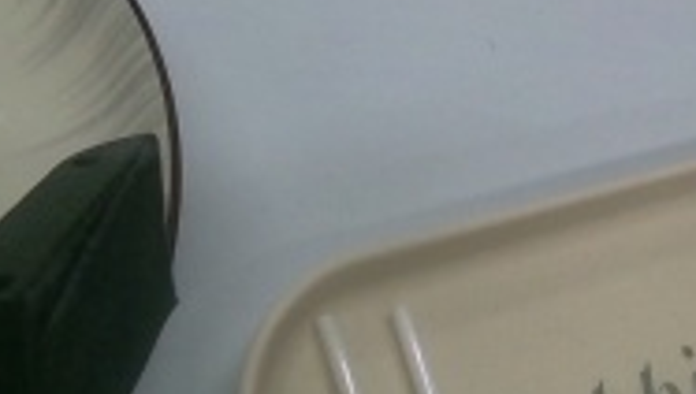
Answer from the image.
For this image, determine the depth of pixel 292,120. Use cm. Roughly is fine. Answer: approximately 19 centimetres
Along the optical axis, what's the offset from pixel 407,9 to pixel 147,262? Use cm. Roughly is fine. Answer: approximately -13 centimetres
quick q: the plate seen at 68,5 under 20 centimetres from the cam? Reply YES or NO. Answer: YES
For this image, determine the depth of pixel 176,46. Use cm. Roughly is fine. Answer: approximately 19 centimetres
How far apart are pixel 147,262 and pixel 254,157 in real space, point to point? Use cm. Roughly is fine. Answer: approximately 10 centimetres
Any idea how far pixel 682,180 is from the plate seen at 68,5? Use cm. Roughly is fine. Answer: approximately 15 centimetres
